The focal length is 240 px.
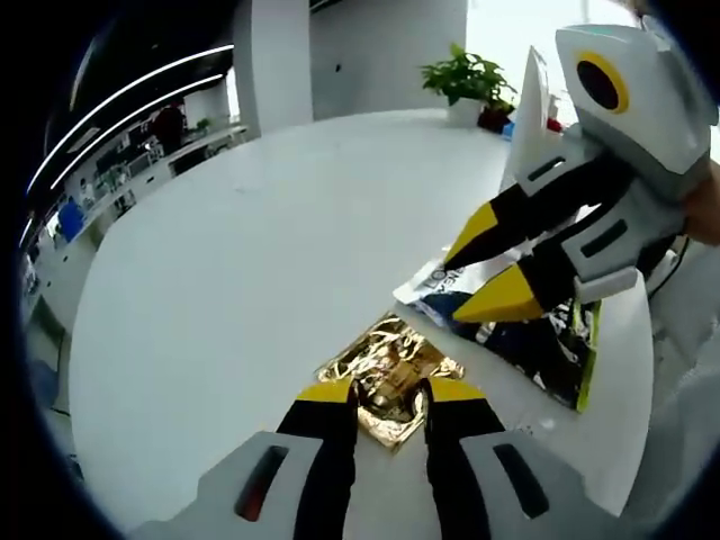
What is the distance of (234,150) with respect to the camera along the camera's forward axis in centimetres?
65.2

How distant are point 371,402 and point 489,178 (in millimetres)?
374

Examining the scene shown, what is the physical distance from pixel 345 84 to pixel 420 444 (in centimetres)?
329.3

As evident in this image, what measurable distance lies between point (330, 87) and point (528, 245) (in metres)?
3.324

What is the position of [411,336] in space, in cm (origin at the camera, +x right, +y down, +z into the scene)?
(1.7, 3.8, 14.7)

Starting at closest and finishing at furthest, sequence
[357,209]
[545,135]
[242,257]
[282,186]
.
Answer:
1. [545,135]
2. [242,257]
3. [357,209]
4. [282,186]

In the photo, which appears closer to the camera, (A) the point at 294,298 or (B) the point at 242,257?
(A) the point at 294,298

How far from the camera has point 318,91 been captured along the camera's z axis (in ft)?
7.881

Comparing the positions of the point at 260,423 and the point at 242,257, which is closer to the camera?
the point at 260,423

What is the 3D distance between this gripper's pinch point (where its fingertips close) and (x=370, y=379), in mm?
9

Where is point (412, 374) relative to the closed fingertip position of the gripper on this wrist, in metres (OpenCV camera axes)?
(0.019, 0.005, 0.005)

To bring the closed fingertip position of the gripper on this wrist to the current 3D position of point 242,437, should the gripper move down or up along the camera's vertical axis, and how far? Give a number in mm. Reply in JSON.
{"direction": "down", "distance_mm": 41}

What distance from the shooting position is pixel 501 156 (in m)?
0.464

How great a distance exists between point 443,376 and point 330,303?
0.092 meters

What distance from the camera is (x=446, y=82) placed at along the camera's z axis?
0.674m

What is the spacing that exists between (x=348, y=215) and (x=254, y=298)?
0.133 metres

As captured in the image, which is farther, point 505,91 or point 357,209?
point 505,91

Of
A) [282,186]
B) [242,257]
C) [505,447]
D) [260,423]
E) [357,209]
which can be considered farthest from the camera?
[282,186]

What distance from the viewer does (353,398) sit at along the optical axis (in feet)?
0.302

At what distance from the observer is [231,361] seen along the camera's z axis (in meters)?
0.130

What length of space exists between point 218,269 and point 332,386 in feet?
0.597

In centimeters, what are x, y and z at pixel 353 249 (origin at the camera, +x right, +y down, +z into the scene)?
(-2.6, -2.5, 21.0)

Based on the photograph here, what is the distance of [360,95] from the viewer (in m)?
2.254

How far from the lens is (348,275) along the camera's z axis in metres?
0.187

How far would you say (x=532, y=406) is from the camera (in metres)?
0.106

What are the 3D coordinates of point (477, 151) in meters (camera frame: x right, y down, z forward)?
(0.225, -0.302, 0.482)

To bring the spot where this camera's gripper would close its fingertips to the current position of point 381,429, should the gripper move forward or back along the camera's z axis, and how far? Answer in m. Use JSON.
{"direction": "back", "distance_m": 0.018}
